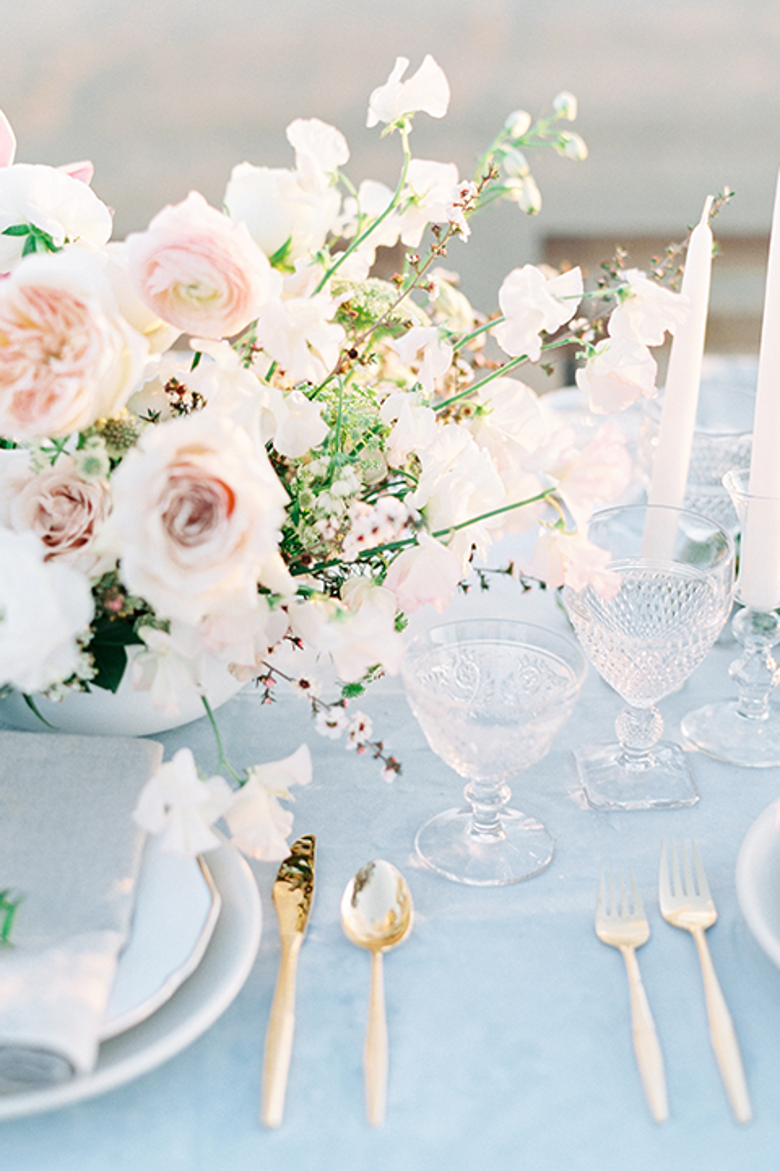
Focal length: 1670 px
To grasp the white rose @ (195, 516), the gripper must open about 97 mm.
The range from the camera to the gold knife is 827 mm.
